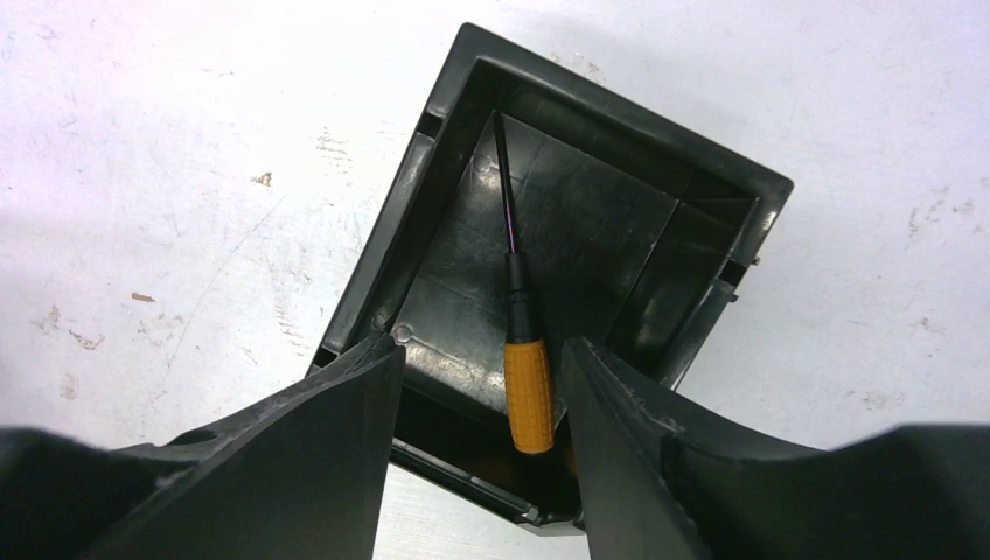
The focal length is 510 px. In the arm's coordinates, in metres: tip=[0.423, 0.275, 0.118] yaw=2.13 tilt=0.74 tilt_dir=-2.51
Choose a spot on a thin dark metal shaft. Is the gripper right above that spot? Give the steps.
Thin dark metal shaft: at (510, 218)
Where the gripper would land: (498, 288)
Gap right in the image ≈ 0.006 m
Gap up in the image ≈ 0.034 m
Image right, in the arm's axes = (cos(yaw), sin(yaw)) = (cos(2.13), sin(2.13)) = (-0.531, 0.848)
Image up, in the arm's axes = (-sin(yaw), cos(yaw)) = (-0.848, -0.531)
Move = gap right * image right + gap up * image up = 0.006 * (-0.531, 0.848) + 0.034 * (-0.848, -0.531) = (-0.032, -0.013) m
Goal = tip + move = (0.423, 0.275) + (-0.032, -0.013) = (0.391, 0.262) m
Distance to move = sqrt((-0.032)^2 + (-0.013)^2) = 0.035 m
Lined up (within 0.02 m)? 0.035 >= 0.02, so no
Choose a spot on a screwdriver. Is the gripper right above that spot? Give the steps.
Screwdriver: at (527, 366)
Where the gripper would land: (498, 288)
Gap right in the image ≈ 0.014 m
Gap up in the image ≈ -0.034 m
Image right, in the arm's axes = (cos(yaw), sin(yaw)) = (cos(2.13), sin(2.13)) = (-0.531, 0.848)
Image up, in the arm's axes = (-sin(yaw), cos(yaw)) = (-0.848, -0.531)
Move = gap right * image right + gap up * image up = 0.014 * (-0.531, 0.848) + (-0.034) * (-0.848, -0.531) = (0.021, 0.030) m
Goal = tip + move = (0.423, 0.275) + (0.021, 0.030) = (0.444, 0.305) m
Distance to move = sqrt(0.021^2 + 0.030^2) = 0.037 m
Lined up (within 0.02 m)? 0.037 >= 0.02, so no
